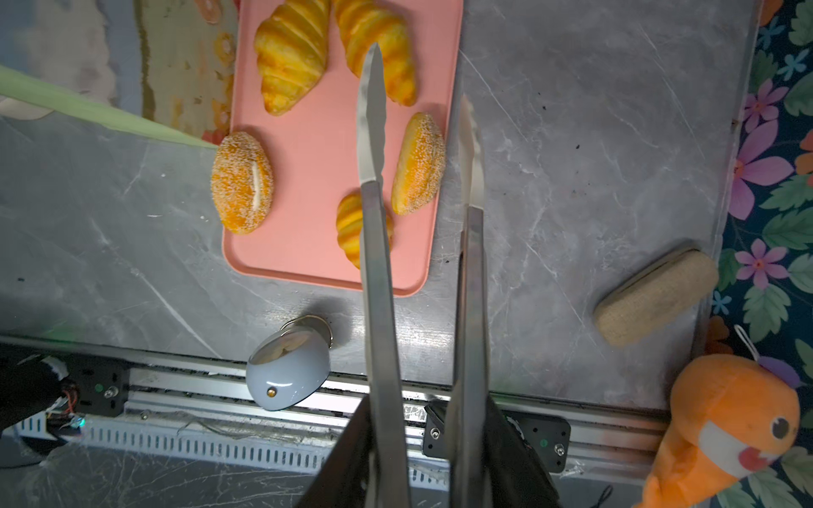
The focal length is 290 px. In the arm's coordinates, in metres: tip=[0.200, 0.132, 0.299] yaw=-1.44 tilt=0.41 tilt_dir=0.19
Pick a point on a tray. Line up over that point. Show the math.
Tray: pixel (292, 249)
Going straight down, the gripper lands at: (421, 408)
Error right in the image ≈ -0.179 m
Error up in the image ≈ 0.029 m
Image right, in the arm's axes = (cos(yaw), sin(yaw)) = (cos(-1.44), sin(-1.44)) = (0.130, -0.991)
Image up, in the arm's axes = (-sin(yaw), cos(yaw)) = (0.991, 0.130)
Move = error right · image right + error up · image up = -0.179 · (0.130, -0.991) + 0.029 · (0.991, 0.130) = (0.005, 0.181) m
Target = tip + move = (0.200, 0.132) + (0.005, 0.181) = (0.205, 0.313) m
Distance to move = √(0.005² + 0.181²) = 0.181 m
Already lined up (within 0.02 m)? 0.181 ≥ 0.02, so no
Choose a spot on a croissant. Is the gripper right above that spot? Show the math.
Croissant: pixel (292, 36)
Going straight down, the gripper lands at: (421, 408)
Error right in the image ≈ -0.151 m
Error up in the image ≈ 0.255 m
Image right, in the arm's axes = (cos(yaw), sin(yaw)) = (cos(-1.44), sin(-1.44)) = (0.130, -0.991)
Image up, in the arm's axes = (-sin(yaw), cos(yaw)) = (0.991, 0.130)
Move = error right · image right + error up · image up = -0.151 · (0.130, -0.991) + 0.255 · (0.991, 0.130) = (0.233, 0.183) m
Target = tip + move = (0.200, 0.132) + (0.233, 0.183) = (0.433, 0.315) m
Distance to move = √(0.233² + 0.183²) = 0.296 m
Lined up (within 0.02 m)? 0.296 ≥ 0.02, so no
